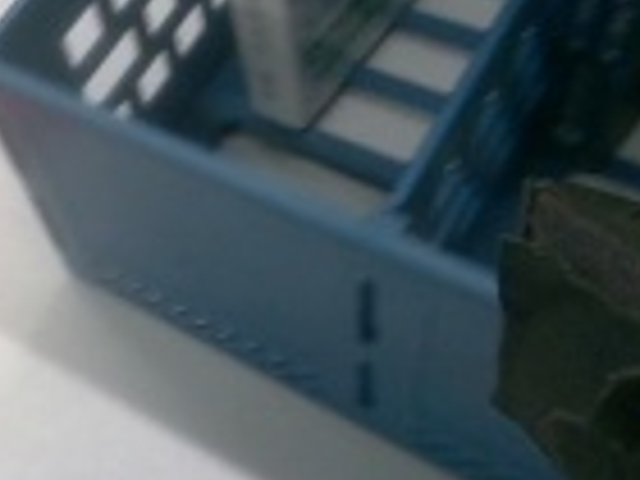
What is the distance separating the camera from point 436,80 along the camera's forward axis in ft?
0.920

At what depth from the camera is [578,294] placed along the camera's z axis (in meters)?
0.093

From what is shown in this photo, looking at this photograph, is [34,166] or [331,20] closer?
[34,166]

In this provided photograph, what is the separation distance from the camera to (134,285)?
0.236 metres

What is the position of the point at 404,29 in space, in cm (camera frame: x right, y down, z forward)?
(2.2, -5.9, 28.8)

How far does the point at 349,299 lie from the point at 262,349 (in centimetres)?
5.3

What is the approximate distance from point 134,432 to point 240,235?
79mm

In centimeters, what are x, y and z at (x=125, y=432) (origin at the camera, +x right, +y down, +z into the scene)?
(-4.6, 4.6, 23.7)

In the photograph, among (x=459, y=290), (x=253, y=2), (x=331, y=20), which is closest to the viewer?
(x=459, y=290)

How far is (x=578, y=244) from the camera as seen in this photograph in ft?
0.306

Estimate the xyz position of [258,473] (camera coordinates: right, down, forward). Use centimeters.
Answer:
(-1.5, 5.3, 23.3)

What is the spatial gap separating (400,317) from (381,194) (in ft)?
0.307

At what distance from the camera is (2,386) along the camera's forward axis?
0.797 ft

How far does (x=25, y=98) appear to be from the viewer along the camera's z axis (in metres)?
0.176

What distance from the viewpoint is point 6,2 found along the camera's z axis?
11.94 inches

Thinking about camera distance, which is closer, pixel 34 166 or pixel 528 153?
pixel 34 166

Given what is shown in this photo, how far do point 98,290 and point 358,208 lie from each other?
2.74 inches

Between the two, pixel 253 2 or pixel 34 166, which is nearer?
pixel 34 166

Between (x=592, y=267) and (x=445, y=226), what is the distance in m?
0.120

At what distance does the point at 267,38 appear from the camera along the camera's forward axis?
241 mm

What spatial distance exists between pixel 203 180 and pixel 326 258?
0.024 meters

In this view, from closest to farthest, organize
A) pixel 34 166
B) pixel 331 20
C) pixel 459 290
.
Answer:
pixel 459 290 → pixel 34 166 → pixel 331 20

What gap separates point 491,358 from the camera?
0.171 metres
